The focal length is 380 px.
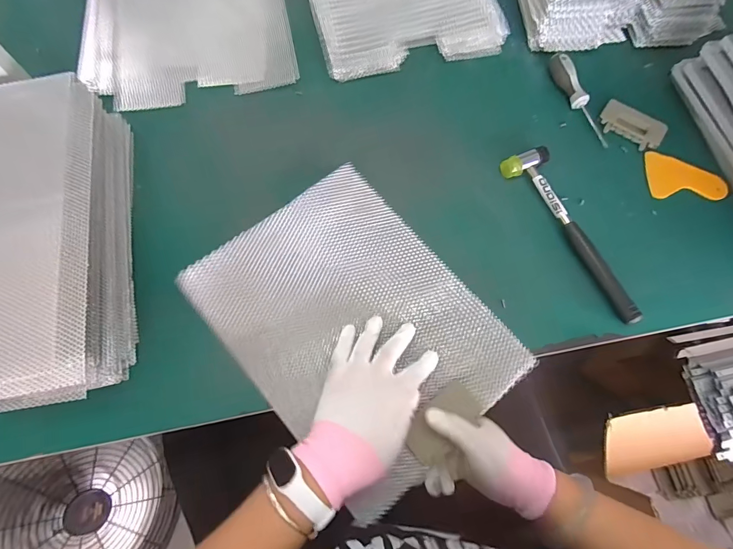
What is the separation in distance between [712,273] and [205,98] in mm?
690

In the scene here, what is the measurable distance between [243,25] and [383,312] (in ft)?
1.570

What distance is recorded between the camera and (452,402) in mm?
410

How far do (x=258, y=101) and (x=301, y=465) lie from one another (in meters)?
0.465

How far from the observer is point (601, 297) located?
1.477ft

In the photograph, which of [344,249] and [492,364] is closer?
[492,364]

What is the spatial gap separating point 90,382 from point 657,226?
2.201 feet

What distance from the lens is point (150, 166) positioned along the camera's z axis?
1.630 feet

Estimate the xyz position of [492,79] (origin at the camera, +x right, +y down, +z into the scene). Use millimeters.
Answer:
(186, -289, 570)

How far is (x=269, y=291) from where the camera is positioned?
1.453ft

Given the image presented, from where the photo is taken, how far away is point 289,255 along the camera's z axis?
0.460 meters

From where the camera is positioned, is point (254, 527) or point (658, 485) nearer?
point (254, 527)

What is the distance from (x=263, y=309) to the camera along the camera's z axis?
17.13 inches

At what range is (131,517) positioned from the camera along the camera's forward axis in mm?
817

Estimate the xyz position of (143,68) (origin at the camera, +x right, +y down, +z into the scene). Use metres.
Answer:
(-0.317, -0.293, 0.546)

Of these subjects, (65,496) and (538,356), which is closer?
(538,356)

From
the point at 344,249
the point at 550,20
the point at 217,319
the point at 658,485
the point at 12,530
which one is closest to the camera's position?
the point at 217,319

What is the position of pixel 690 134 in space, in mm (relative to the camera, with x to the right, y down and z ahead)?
(476, -206, 564)

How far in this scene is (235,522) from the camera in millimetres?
319

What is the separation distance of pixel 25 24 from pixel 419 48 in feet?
1.881

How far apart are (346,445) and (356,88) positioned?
0.472 meters

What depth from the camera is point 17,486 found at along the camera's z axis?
0.703 m

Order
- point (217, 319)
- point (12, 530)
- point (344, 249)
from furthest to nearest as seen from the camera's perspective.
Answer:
point (12, 530) → point (344, 249) → point (217, 319)
